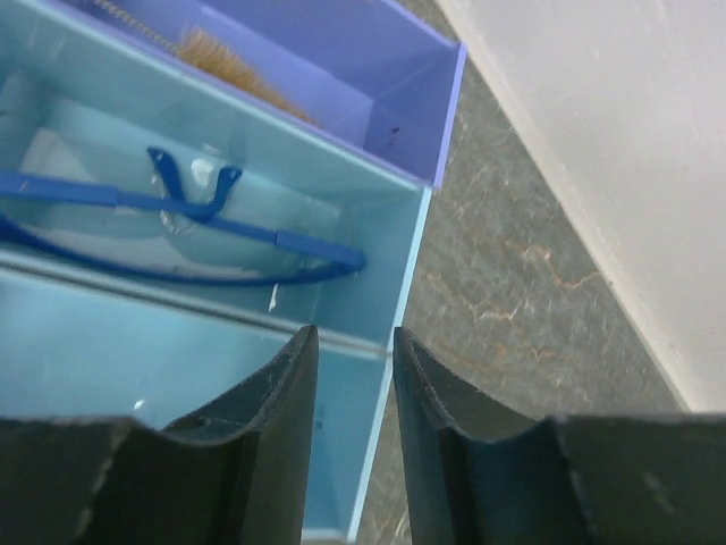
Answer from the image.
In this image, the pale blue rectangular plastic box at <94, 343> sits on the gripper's left.
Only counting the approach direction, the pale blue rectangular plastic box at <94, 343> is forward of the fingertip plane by 2.1 cm.
